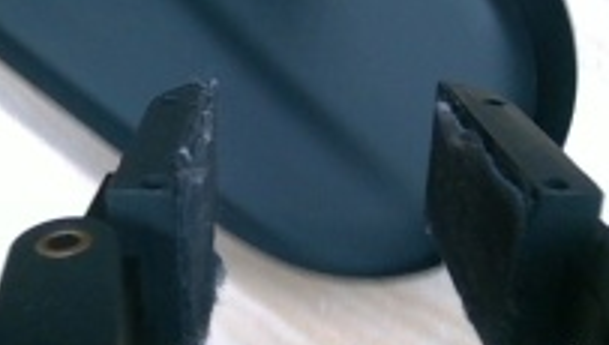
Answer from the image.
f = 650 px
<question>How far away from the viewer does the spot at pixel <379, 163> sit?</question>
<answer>About 9.9 inches.</answer>
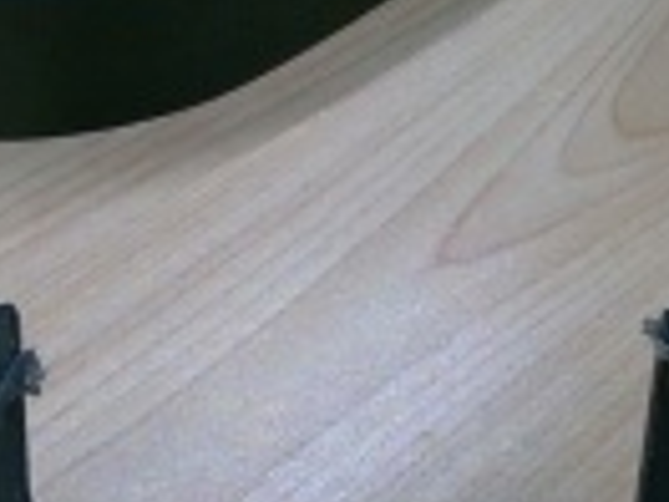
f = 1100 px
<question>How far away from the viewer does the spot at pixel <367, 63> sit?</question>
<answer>About 8.4 inches.</answer>
